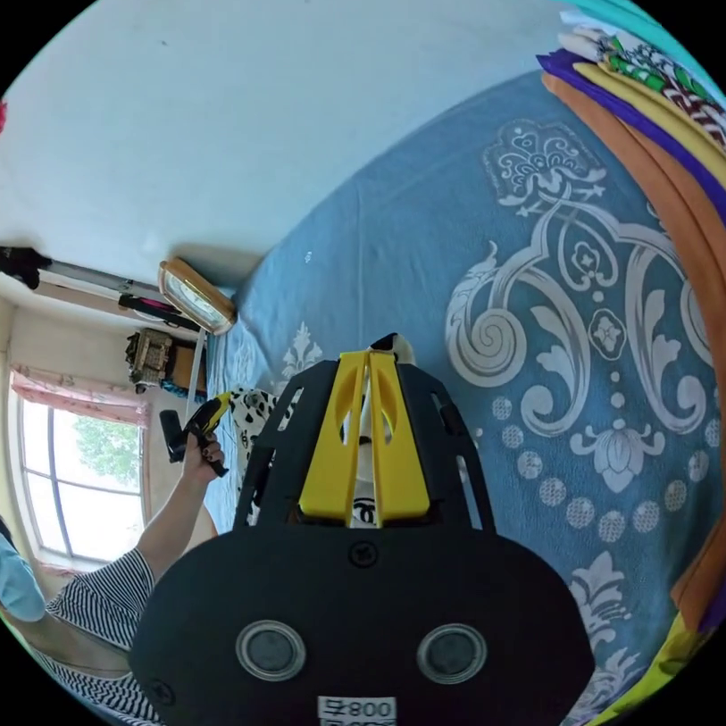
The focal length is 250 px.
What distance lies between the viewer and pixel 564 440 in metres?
0.14

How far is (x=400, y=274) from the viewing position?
285 mm

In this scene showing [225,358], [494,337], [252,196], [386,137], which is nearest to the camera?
[494,337]

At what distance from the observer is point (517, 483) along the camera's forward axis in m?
0.15

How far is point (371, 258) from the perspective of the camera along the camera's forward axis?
329mm

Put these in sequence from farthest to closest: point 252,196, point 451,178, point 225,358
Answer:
point 225,358, point 252,196, point 451,178

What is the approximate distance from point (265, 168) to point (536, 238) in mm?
545

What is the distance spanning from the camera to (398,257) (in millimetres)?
292

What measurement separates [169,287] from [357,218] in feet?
3.50

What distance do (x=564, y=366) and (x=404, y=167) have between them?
0.35 metres

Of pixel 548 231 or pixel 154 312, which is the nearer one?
pixel 548 231

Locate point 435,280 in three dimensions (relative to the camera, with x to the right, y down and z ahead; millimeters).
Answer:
(75, -85, 246)

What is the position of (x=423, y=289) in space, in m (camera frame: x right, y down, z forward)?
(0.065, -0.078, 0.257)

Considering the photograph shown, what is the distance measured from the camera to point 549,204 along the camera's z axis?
6.24 inches

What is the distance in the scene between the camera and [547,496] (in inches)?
5.29

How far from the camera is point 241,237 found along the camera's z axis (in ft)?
2.21

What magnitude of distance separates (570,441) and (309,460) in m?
0.17

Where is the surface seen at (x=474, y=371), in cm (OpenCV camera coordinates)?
(9.5, 0.8, 20.1)

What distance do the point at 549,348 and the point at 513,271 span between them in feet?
0.24

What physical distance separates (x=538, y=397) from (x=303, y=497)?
0.17 metres

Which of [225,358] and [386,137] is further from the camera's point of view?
[225,358]

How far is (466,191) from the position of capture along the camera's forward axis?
22.6cm

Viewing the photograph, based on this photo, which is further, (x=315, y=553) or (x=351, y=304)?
(x=351, y=304)
